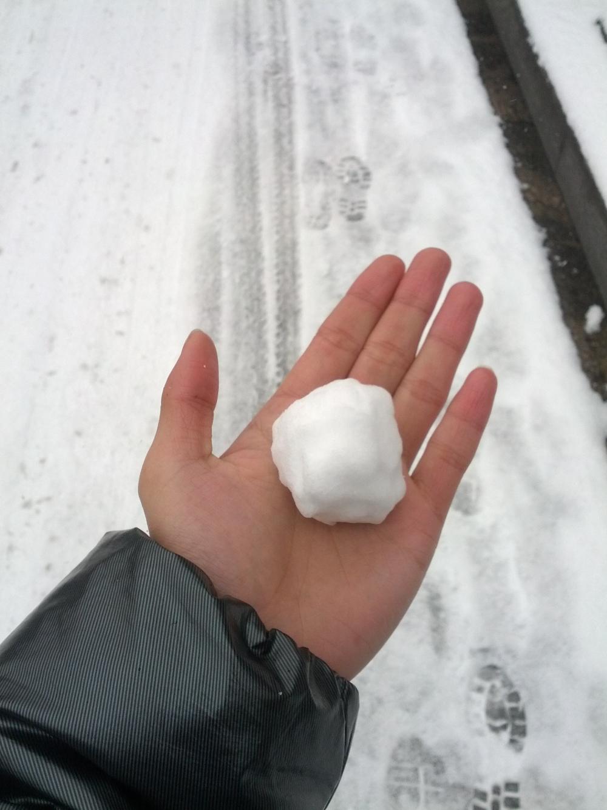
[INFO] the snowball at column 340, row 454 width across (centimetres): 6
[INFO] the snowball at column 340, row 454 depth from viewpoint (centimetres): 41
